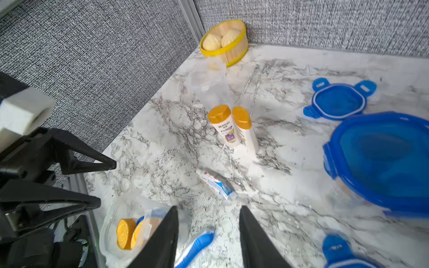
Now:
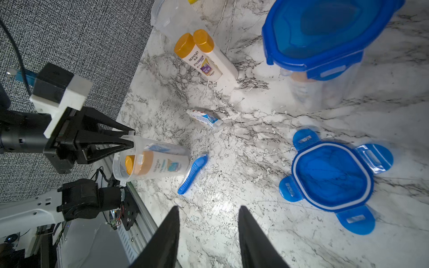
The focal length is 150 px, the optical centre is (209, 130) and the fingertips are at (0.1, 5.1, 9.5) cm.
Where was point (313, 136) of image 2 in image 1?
[344, 246]
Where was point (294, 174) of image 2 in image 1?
out of view
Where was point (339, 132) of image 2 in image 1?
[372, 249]
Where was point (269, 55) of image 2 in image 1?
[339, 169]
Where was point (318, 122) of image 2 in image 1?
[347, 230]
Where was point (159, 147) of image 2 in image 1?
[162, 211]
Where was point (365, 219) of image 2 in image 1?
out of view
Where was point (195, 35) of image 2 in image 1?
[235, 111]
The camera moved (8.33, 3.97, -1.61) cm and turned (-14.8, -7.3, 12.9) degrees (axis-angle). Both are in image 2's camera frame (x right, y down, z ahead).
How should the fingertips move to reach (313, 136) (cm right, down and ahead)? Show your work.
Same point in image 1: (344, 246)
Lens distortion: small
Corrected for the turn = (344, 246) rotated by (14.8, 7.3, -12.9) degrees = (380, 172)
Shift in x = 380 − 313 = 67 px
Pixels from centre = 380 − 209 = 171 px
Depth = (focal length × move right − pixels from centre × move ahead) ÷ shift = (150 × 8.33 − 171 × (-1.61)) ÷ 67 = (1249.5 − (-275.31)) ÷ 67 = 1524.81 ÷ 67 = 22.8 cm
Right of the camera = (x − centre x) × depth ÷ focal length = (313 − 209) × 22.8 ÷ 150 = 15.8 cm
Down from the camera = (y − centre y) × depth ÷ focal length = (136 − 130) × 22.8 ÷ 150 = 0.9 cm
Offset = (right, down, depth) − fingertips = (15.8, 0.9, 22.8) − (0.1, 5.1, 9.5) = (15.7, -4.2, 13.3) cm
Is that point where the fingertips would close? no
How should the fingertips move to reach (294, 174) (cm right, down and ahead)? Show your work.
Same point in image 1: out of view, so can't triangulate
Depth by eye ≈ 22.5 cm
Right of the camera ≈ 12.8 cm
Down from the camera ≈ 6.2 cm
Offset = (right, down, depth) − fingertips = (12.8, 6.2, 22.5) − (0.1, 5.1, 9.5) = (12.7, 1.1, 13.0) cm
Is that point where the fingertips would close? no
